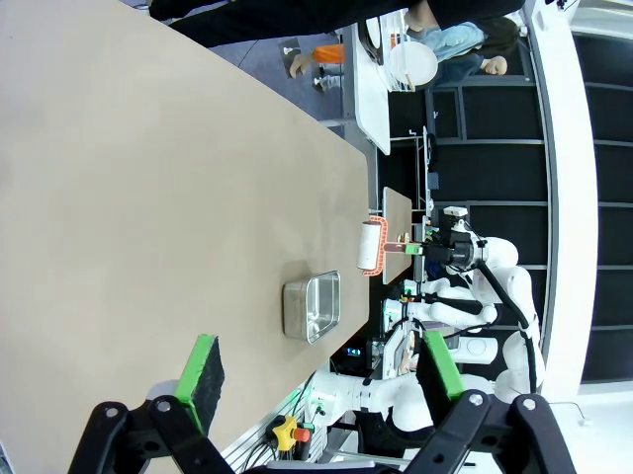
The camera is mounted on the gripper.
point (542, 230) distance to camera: 154.6 inches
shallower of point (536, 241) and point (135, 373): Point (135, 373)
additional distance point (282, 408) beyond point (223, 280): 18.6 inches
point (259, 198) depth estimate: 23.0 inches
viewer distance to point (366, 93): 51.6 inches
